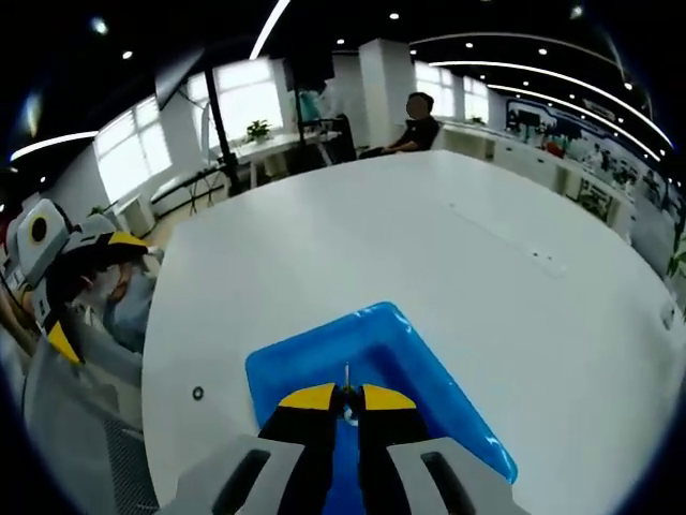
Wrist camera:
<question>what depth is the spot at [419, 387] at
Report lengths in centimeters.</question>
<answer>15.4 centimeters</answer>
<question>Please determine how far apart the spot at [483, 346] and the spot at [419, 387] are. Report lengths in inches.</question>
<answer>3.5 inches</answer>
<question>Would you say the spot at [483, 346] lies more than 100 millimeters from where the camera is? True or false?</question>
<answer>true</answer>
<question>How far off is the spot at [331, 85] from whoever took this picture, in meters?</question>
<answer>1.795 meters</answer>
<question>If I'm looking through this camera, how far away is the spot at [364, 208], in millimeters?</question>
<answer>430 millimeters</answer>
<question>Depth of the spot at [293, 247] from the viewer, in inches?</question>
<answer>13.8 inches</answer>
